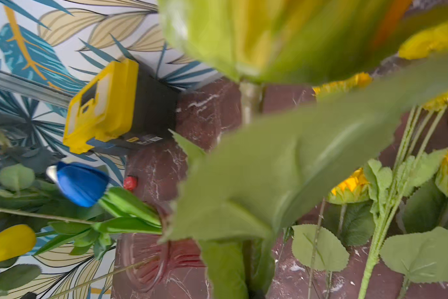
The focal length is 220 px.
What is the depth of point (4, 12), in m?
0.444
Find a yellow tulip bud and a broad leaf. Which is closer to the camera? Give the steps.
Yellow tulip bud: pixel (13, 242), depth ≈ 26.3 cm
Broad leaf: pixel (15, 177), depth ≈ 29.7 cm
Depths: 26.3 < 29.7
Closer to the camera: yellow tulip bud
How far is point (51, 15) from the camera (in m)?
0.452
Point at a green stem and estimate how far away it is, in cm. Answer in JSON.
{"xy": [406, 281], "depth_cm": 26.8}
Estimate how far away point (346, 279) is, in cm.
32.1
